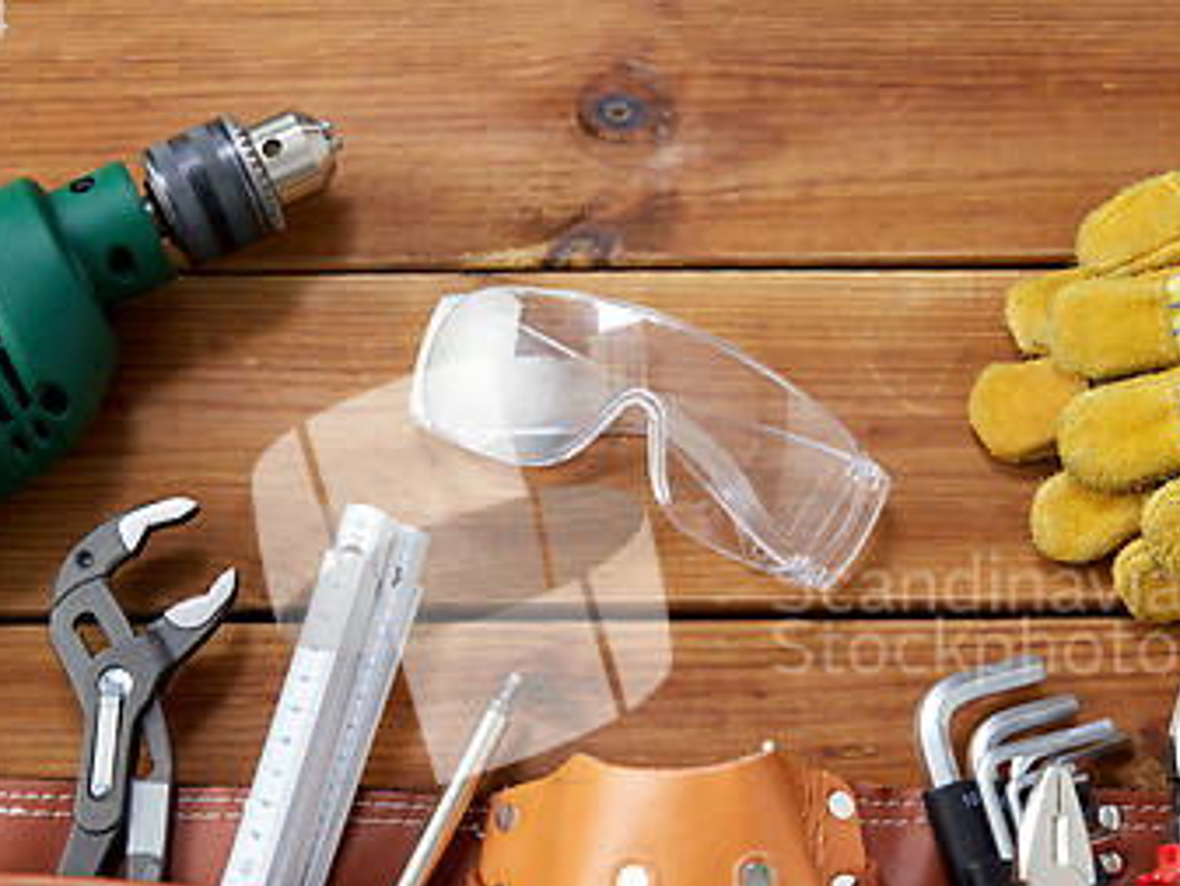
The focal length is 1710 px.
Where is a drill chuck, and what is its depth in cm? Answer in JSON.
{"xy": [236, 180], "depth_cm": 55.0}
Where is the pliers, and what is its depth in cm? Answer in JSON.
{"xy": [124, 695], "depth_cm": 51.4}
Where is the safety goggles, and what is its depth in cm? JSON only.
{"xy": [667, 397], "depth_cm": 58.2}
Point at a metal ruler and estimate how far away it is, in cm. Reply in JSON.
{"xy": [330, 709], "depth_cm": 51.3}
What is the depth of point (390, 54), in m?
0.609
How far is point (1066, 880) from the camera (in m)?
0.495
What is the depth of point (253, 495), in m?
0.570
